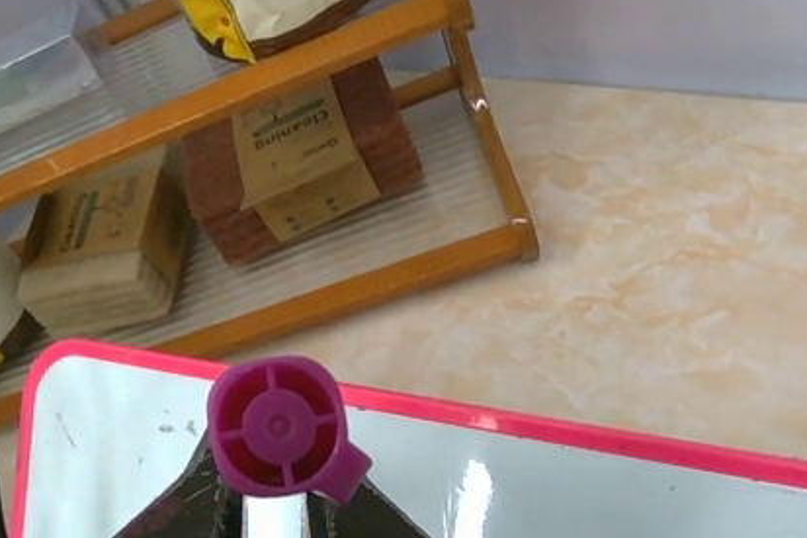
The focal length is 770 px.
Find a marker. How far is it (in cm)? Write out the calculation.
Location: (280, 427)
Edges: (210, 429), (348, 429)
Apparent span = 348 - 210 = 138 px
Real span ≈ 1.7 cm
Depth = focal length * real span / apparent span = 770 * 1.7 / 138 = 9.5 cm
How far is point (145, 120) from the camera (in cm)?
41.3
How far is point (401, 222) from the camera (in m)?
0.499
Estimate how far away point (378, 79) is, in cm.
49.3
